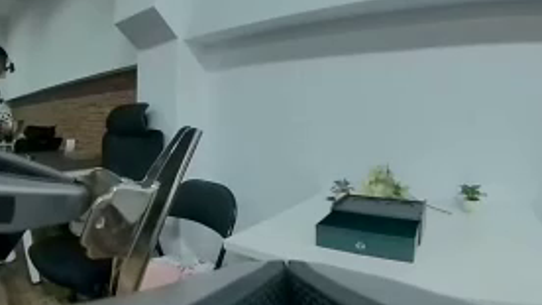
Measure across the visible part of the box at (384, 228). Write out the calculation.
Physical span ≈ 25.7 cm
Endpoints: (321, 222), (421, 232)
Apparent span = √((421 − 321)² + (232 − 222)²) = 100 px
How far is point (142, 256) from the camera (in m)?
0.20
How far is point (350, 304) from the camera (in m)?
0.08
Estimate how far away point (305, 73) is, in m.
1.27
